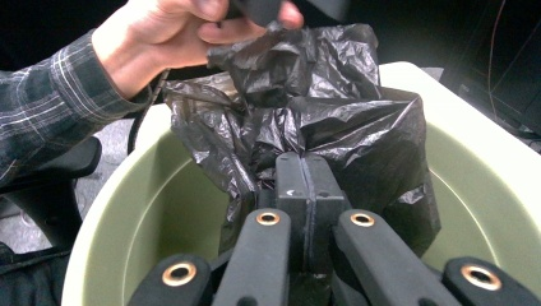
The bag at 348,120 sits 13 centimetres from the camera.
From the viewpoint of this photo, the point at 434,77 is 144 centimetres away.
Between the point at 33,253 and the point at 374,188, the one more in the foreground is the point at 374,188.
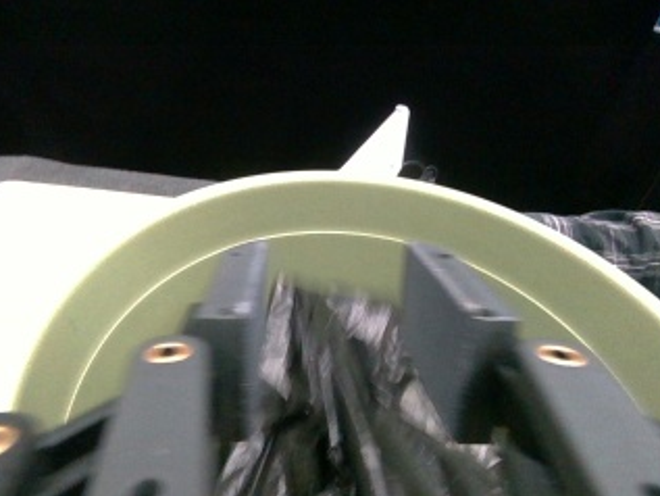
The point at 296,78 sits 125 centimetres from the camera.
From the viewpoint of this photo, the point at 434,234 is 22 centimetres away.
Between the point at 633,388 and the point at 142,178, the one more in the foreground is the point at 633,388.
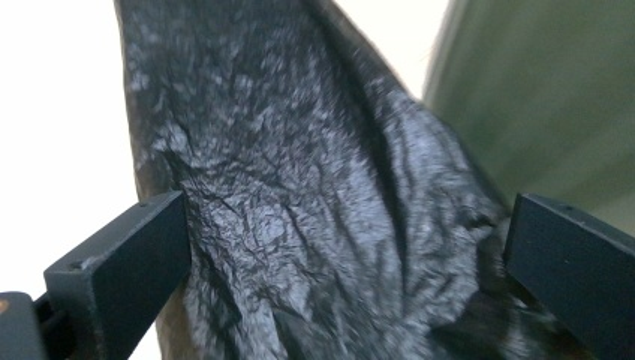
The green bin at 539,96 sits 9 centimetres from the camera.
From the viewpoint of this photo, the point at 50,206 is 14 centimetres away.
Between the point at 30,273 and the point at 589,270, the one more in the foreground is the point at 589,270.
